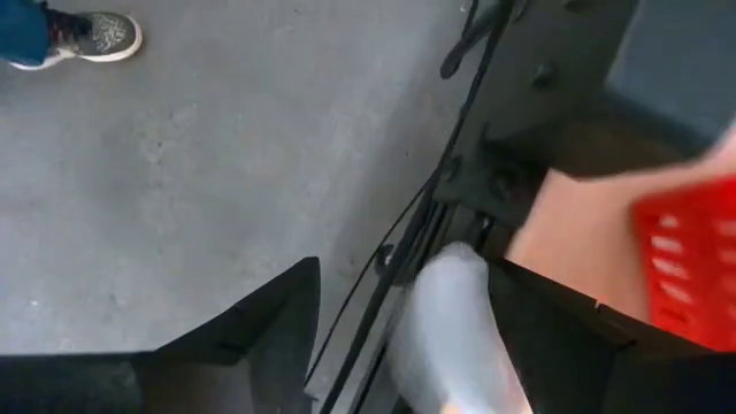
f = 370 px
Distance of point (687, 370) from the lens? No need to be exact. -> It's roughly 2 inches from the lens.
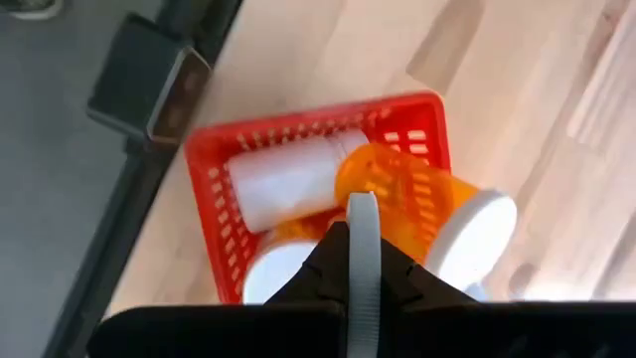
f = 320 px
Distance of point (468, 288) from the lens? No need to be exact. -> It's roughly 5 inches from the lens.
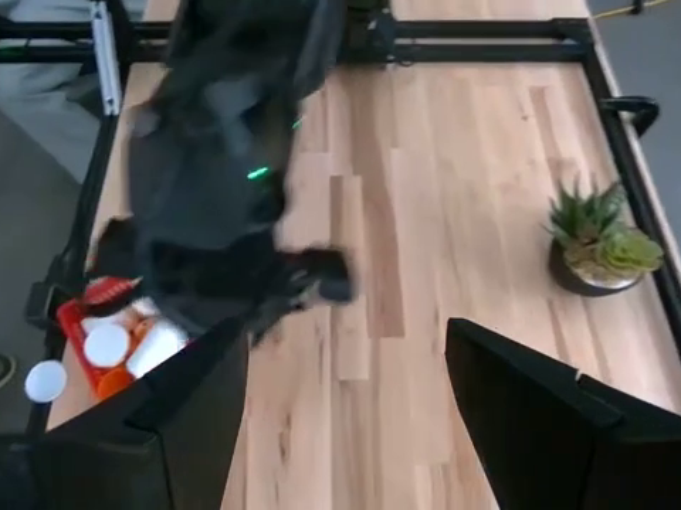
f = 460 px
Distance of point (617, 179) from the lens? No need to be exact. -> It's roughly 26 inches from the lens.
